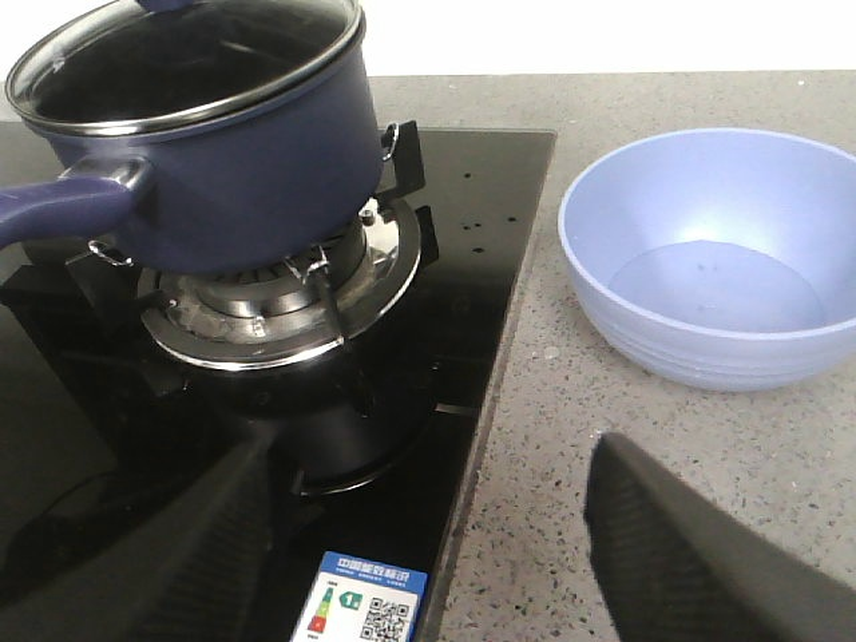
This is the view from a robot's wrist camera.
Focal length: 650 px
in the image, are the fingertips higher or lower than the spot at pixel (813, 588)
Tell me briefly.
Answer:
In the image, the fingertips appear higher than the spot at pixel (813, 588).
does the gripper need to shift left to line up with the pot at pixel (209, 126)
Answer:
yes
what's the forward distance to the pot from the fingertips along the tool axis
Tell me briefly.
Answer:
Close to 181 mm.
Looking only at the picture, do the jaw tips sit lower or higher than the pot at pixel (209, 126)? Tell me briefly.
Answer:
The jaw tips are lower in the picture.
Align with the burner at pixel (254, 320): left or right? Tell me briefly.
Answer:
For the burner at pixel (254, 320), it's left.
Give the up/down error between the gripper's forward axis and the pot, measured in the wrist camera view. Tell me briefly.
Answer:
45 mm up relative to the gripper axis.
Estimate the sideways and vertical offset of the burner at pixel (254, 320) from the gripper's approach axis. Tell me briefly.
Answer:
The gripper should go 99 mm left and 67 mm down.
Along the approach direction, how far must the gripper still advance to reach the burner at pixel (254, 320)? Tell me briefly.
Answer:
About 250 mm, forward only.
